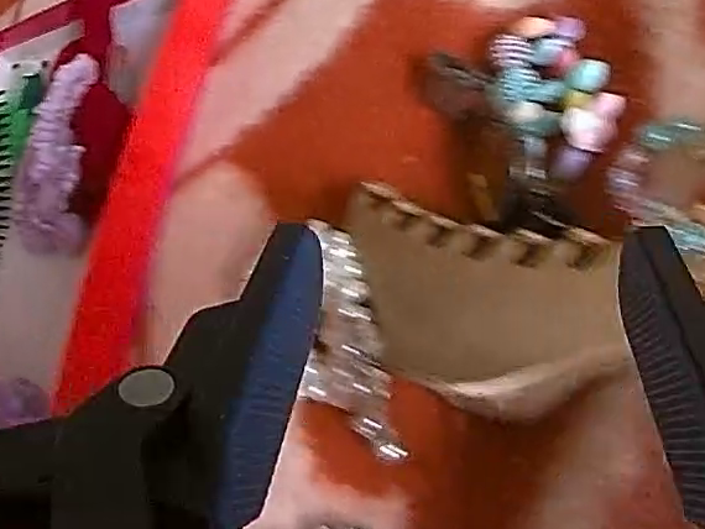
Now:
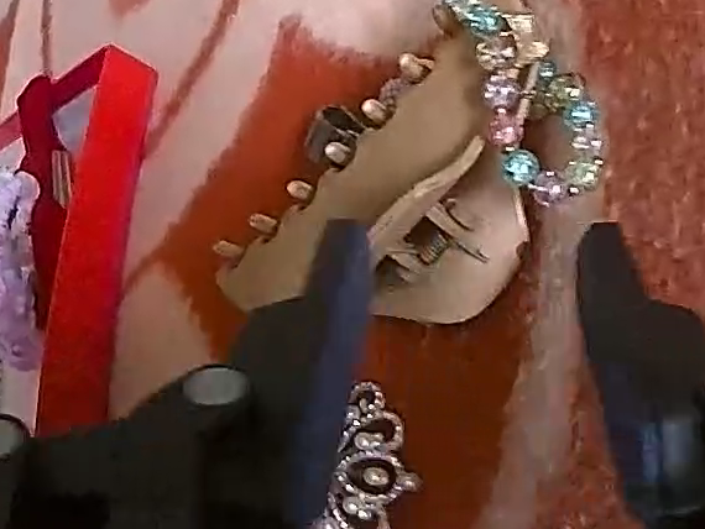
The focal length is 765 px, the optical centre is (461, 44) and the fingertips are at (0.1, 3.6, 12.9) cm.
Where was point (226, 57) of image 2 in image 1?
out of view
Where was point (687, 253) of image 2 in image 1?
out of view
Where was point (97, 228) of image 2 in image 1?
[164, 118]
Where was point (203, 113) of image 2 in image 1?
[291, 28]
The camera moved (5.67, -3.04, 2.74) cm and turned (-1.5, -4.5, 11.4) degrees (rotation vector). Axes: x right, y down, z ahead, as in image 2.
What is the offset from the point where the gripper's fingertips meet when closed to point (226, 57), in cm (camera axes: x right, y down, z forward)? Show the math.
Match in image 1: out of view, so can't triangulate
Estimated depth ≈ 30.0 cm
Right of the camera ≈ -9.5 cm
Down from the camera ≈ 0.5 cm
Offset = (right, down, depth) - fingertips = (-9.5, 0.5, 30.0) - (0.1, 3.6, 12.9) = (-9.6, -3.1, 17.1) cm
Between the fingers? no
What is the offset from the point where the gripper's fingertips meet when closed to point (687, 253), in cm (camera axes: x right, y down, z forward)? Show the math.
Match in image 1: out of view, so can't triangulate
Estimated depth ≈ 14.0 cm
Right of the camera ≈ 4.4 cm
Down from the camera ≈ 4.1 cm
Offset = (right, down, depth) - fingertips = (4.4, 4.1, 14.0) - (0.1, 3.6, 12.9) = (4.3, 0.5, 1.1) cm
Between the fingers? maybe
